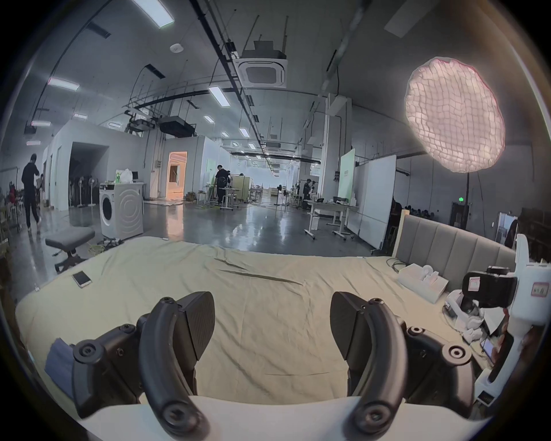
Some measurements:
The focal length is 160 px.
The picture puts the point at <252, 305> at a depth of 52 cm.
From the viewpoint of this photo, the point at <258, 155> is 686 cm away.
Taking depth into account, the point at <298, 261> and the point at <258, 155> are 677 cm apart.
